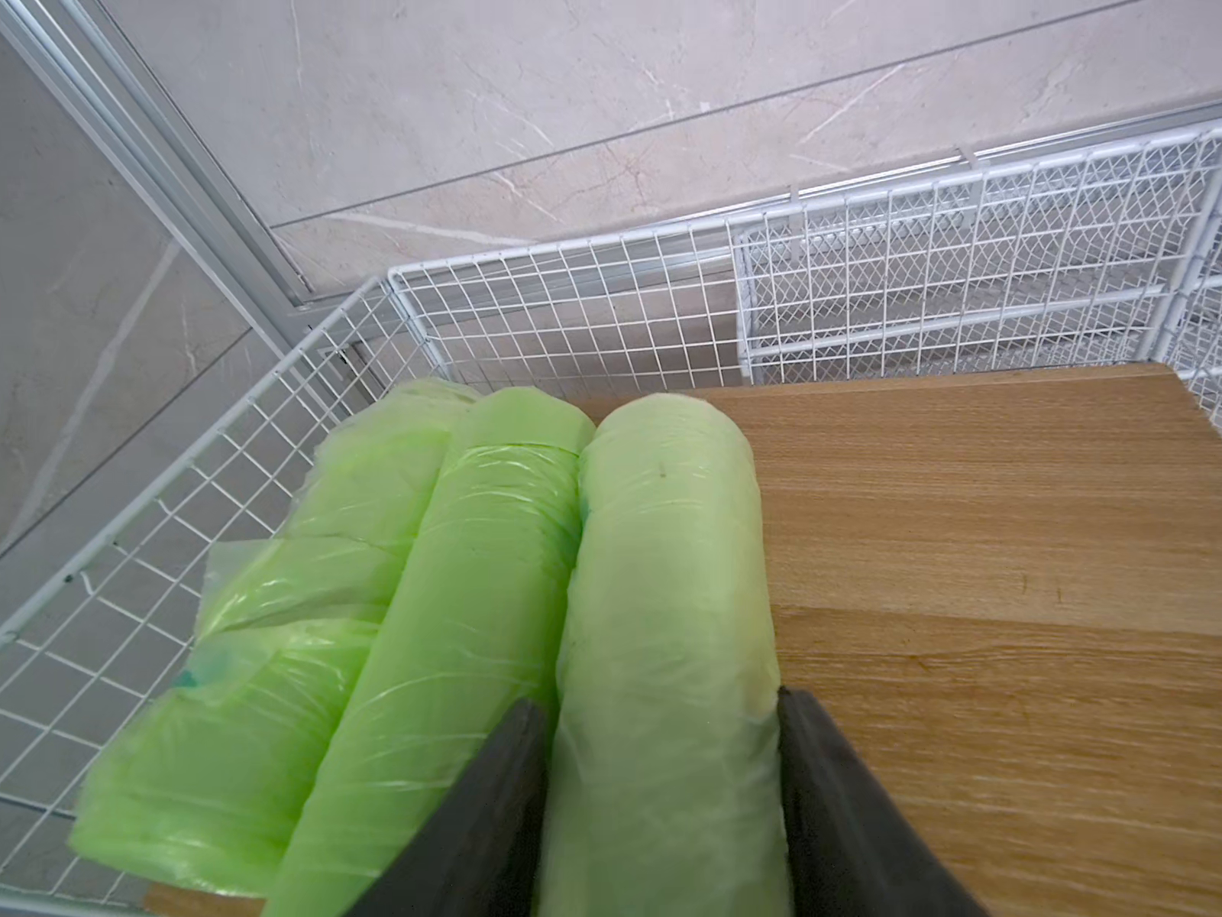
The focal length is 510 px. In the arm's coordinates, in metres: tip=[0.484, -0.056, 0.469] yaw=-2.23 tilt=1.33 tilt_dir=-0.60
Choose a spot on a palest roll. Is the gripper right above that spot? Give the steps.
Palest roll: at (665, 571)
Where the gripper would land: (659, 728)
Error right in the picture ≈ 0.004 m
Error up in the picture ≈ 0.022 m
Picture right, in the arm's axes = (cos(yaw), sin(yaw)) = (cos(-2.23), sin(-2.23)) = (-0.612, -0.790)
Picture up, in the arm's axes = (-sin(yaw), cos(yaw)) = (0.790, -0.612)
Move = error right × picture right + error up × picture up = 0.004 × (-0.612, -0.790) + 0.022 × (0.790, -0.612) = (0.015, -0.017) m
New position = tip + move = (0.484, -0.056) + (0.015, -0.017) = (0.499, -0.073) m
Distance to move = √(0.015² + (-0.017)²) = 0.023 m
Lined up (within 0.02 m)? 0.023 ≥ 0.02, so no
